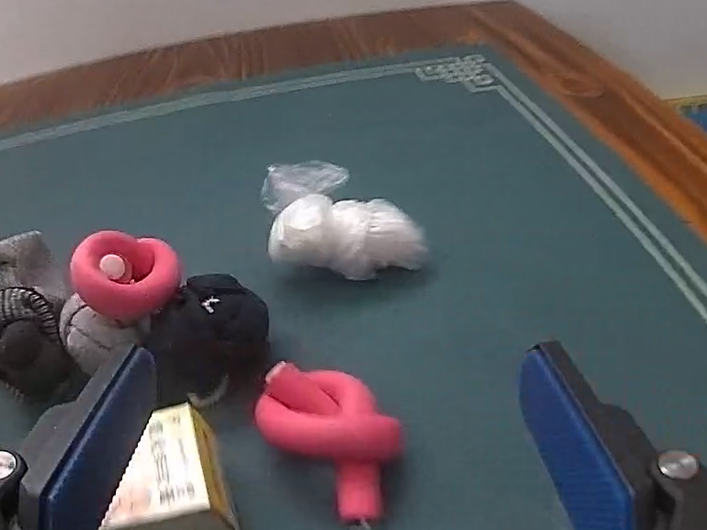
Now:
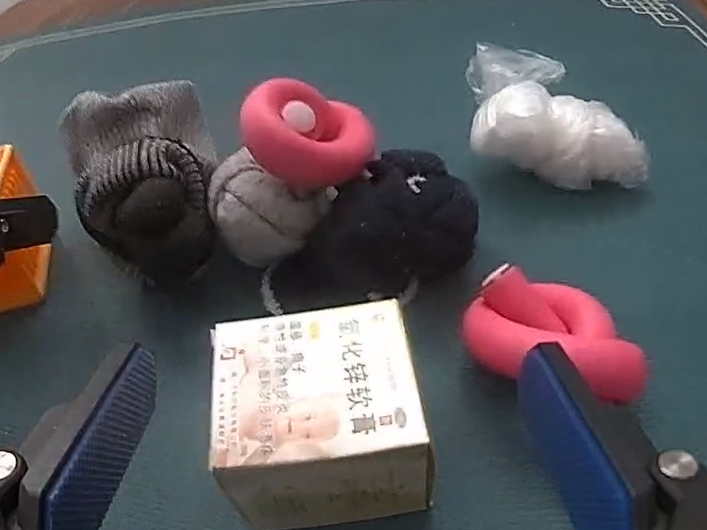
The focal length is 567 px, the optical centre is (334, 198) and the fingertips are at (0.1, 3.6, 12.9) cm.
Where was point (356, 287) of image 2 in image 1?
[176, 390]
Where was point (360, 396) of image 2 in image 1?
[163, 477]
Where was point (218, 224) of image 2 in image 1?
[69, 351]
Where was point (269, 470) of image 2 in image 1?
out of view
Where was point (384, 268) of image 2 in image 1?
[192, 374]
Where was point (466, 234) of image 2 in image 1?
[258, 338]
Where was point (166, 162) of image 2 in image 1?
[24, 307]
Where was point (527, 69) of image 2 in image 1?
[314, 180]
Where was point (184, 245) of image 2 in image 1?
[46, 370]
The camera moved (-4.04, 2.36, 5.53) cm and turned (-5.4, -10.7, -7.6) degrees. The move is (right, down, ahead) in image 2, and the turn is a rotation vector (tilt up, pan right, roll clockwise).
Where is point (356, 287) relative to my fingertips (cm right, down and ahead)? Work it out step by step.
Match in image 1: (176, 390)
Lens distortion: too large to triangulate
Depth by eye ≈ 18.8 cm
Right of the camera = (x - centre x) * depth / focal length = (356 - 334) * 18.8 / 567 = 0.7 cm
Down from the camera = (y - centre y) * depth / focal length = (287 - 198) * 18.8 / 567 = 3.0 cm
From the fingertips = (right, down, depth) - fingertips = (0.7, 3.0, 18.8) - (0.1, 3.6, 12.9) = (0.6, -0.6, 5.9) cm
Would closing now pinch that exact spot? no
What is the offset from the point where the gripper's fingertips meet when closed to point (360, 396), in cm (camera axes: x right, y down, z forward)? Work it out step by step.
Match in image 1: (163, 477)
Lens distortion: too large to triangulate
Depth by eye ≈ 12.6 cm
Right of the camera ≈ 0.6 cm
Down from the camera ≈ 4.6 cm
From the fingertips = (right, down, depth) - fingertips = (0.6, 4.6, 12.6) - (0.1, 3.6, 12.9) = (0.5, 1.0, -0.3) cm
Would closing now pinch that exact spot? yes
